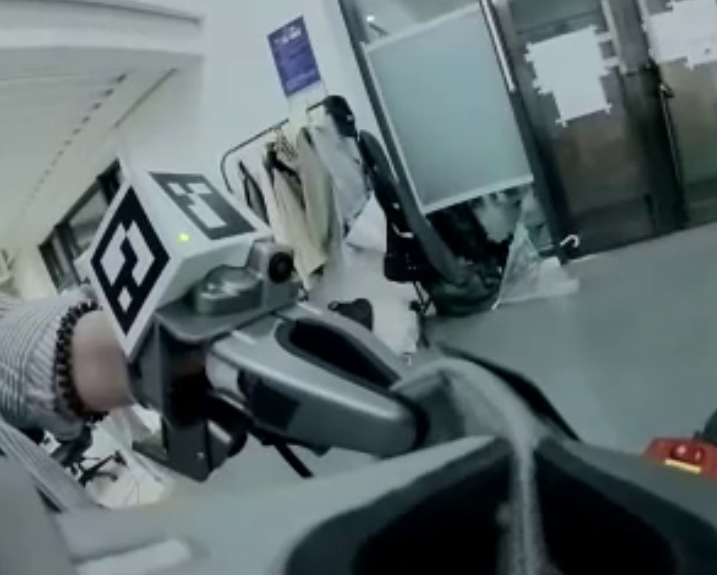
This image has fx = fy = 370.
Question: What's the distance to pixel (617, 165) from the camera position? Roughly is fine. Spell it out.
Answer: One hundred ninety-two centimetres.

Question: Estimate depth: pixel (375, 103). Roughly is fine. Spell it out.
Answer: Two hundred fifty-one centimetres.

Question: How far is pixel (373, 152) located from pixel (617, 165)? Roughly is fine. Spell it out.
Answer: One hundred sixty centimetres.

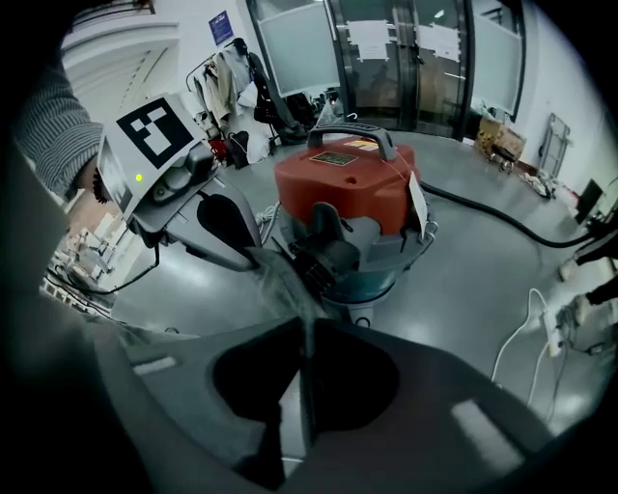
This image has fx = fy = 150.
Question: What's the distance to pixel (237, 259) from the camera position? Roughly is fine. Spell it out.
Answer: Fifteen centimetres.

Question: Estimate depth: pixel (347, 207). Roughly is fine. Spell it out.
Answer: Fifteen centimetres.

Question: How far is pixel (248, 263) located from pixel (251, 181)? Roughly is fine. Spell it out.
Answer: One hundred thirty-six centimetres.

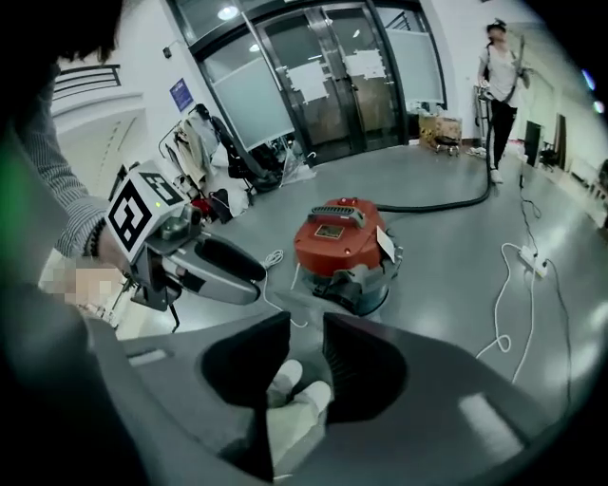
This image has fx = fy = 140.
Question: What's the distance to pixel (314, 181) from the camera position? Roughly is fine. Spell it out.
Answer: One hundred seventy-three centimetres.

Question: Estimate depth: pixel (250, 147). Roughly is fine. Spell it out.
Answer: Two hundred three centimetres.

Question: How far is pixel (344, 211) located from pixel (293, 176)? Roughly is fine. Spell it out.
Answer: One hundred ninety centimetres.

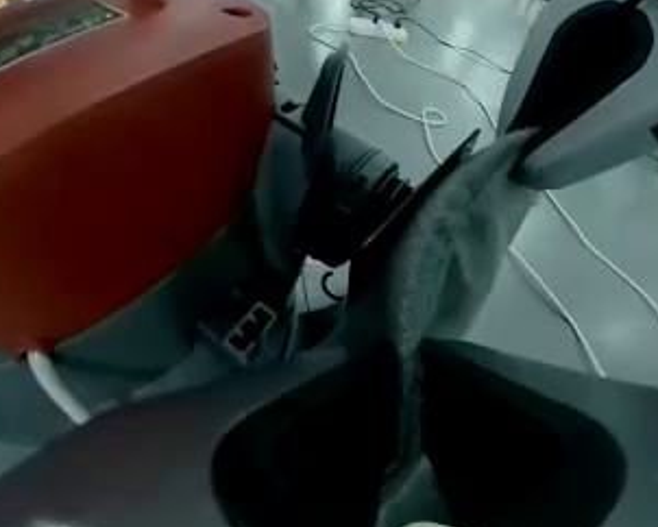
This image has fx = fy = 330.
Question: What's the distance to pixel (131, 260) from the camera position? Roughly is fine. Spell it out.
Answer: Ten centimetres.

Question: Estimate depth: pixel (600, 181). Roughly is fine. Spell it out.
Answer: Eighty-one centimetres.

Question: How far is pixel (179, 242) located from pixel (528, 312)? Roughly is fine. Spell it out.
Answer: Sixty-four centimetres.

